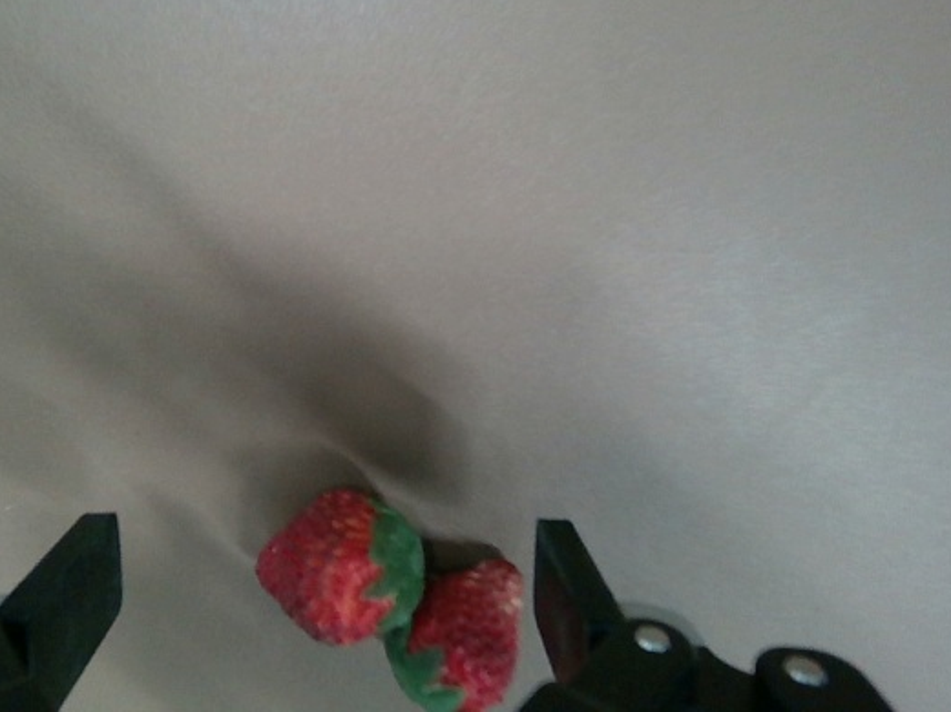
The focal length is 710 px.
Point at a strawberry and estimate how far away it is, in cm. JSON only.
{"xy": [342, 566], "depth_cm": 14.8}
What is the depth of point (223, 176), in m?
0.155
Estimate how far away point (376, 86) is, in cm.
15.2
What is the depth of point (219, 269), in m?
0.159
